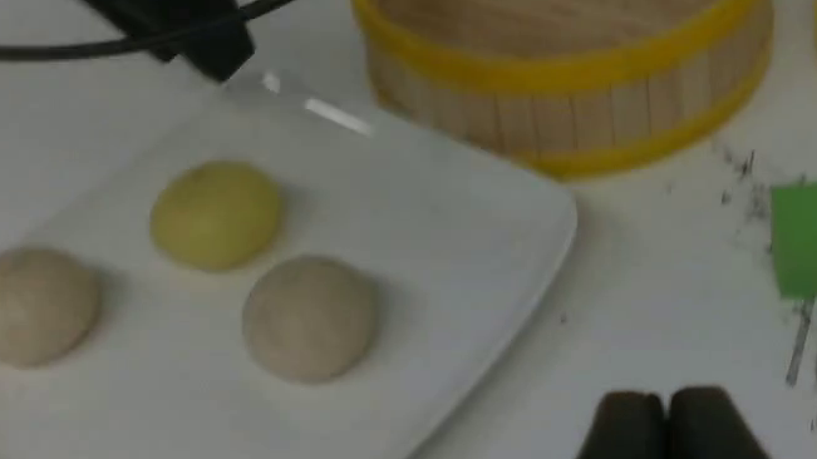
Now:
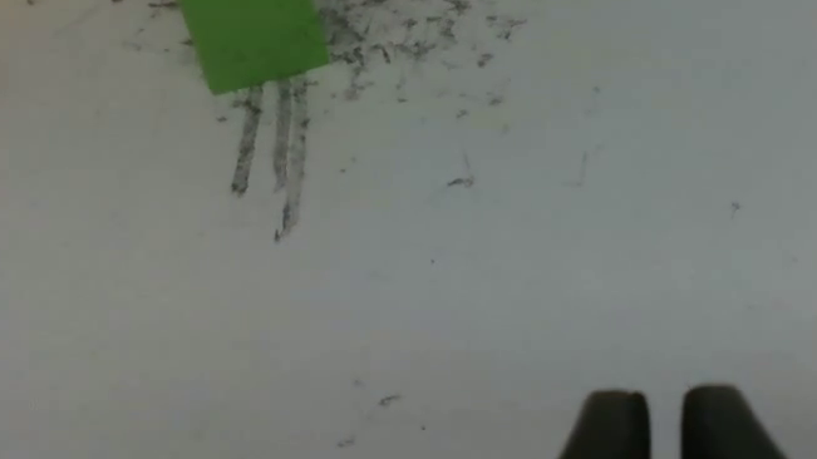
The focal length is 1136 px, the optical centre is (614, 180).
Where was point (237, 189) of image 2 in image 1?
[790, 380]
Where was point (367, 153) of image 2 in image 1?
out of view
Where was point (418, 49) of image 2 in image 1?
out of view
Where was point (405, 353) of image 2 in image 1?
out of view
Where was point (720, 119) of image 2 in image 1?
out of view
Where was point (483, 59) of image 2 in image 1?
out of view
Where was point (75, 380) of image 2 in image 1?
out of view
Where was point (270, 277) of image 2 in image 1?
[804, 456]
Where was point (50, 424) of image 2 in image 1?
out of view
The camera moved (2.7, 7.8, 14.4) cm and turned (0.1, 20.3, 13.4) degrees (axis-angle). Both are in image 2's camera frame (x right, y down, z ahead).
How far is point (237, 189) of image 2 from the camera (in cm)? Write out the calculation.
Match in image 1: (790, 380)
Lens distortion: small
Without the rotation = (790, 380) rotated by (-0.1, -20.3, -13.4) degrees = (429, 383)
Disparity in y = 383 - 189 = 194 px
Pixels from centre = 383 - 180 = 203 px
Depth = (focal length × move down - pixels from centre × move ahead) / disparity = (1136 × 7.8 - 203 × 14.4) / 194 = (8860.8 - 2923.2) / 194 = 5937.6 / 194 = 30.6 cm
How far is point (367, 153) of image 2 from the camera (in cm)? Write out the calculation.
Match in image 1: out of view, so can't triangulate
Depth ≈ 31.4 cm
